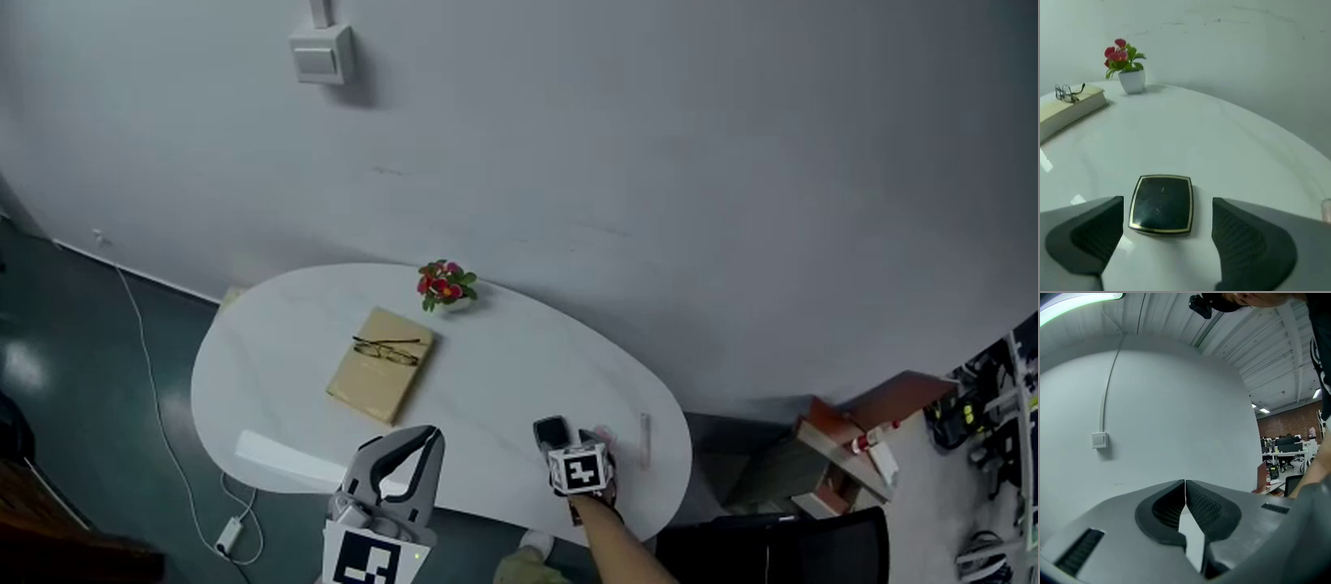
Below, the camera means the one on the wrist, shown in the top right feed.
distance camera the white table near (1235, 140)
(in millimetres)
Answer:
241 mm.
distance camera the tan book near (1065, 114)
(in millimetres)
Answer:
259 mm.
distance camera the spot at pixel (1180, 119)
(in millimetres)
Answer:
287 mm.
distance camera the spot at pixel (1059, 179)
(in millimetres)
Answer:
176 mm.
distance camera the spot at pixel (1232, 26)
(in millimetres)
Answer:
249 mm.
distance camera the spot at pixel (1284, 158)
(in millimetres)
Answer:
208 mm.
